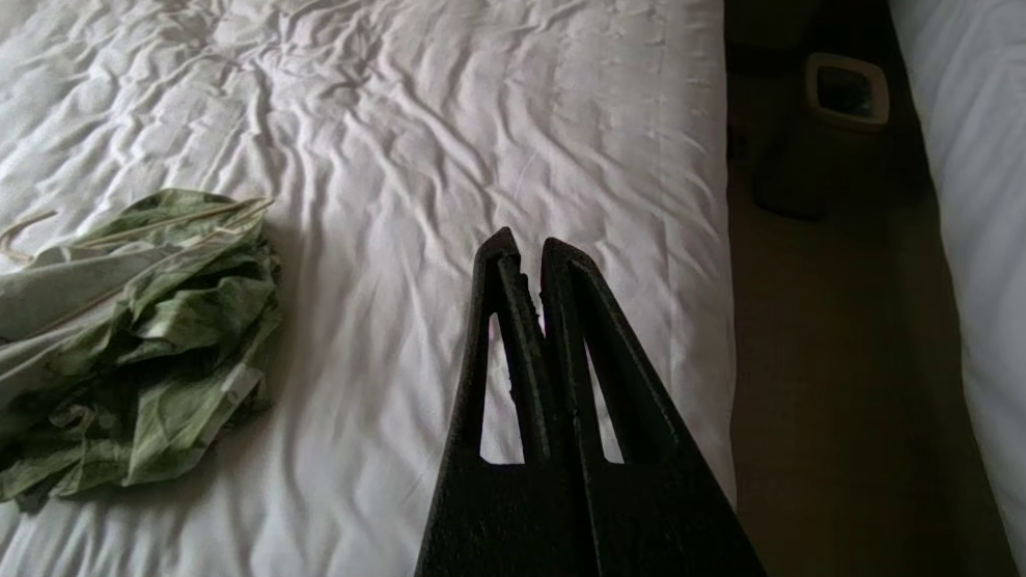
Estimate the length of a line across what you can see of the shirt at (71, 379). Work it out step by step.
Actual span ≈ 20.2 cm
Opposite edges: (18, 269), (123, 487)
Span in pixels = √((123 − 18)² + (487 − 269)²) = 242 px
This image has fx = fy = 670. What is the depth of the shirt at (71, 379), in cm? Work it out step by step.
Distance = focal length × actual span ÷ span in pixels = 670 × 20.2 ÷ 242 = 55.9 cm
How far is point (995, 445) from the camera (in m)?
0.877
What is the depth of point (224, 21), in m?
0.951
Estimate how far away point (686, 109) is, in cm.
87.4
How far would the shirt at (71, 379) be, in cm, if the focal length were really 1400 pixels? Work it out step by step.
Distance = focal length × actual span ÷ span in pixels = 1400 × 20.2 ÷ 242 = 116.9 cm
